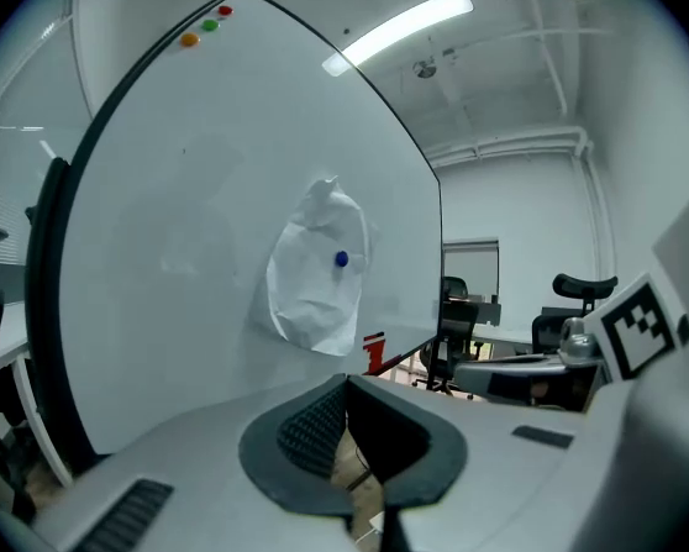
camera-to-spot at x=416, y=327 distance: 666 mm
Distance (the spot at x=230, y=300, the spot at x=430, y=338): 871 mm
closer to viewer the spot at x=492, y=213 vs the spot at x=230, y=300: the spot at x=230, y=300
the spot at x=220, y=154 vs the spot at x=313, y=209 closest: the spot at x=220, y=154
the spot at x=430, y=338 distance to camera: 821 mm
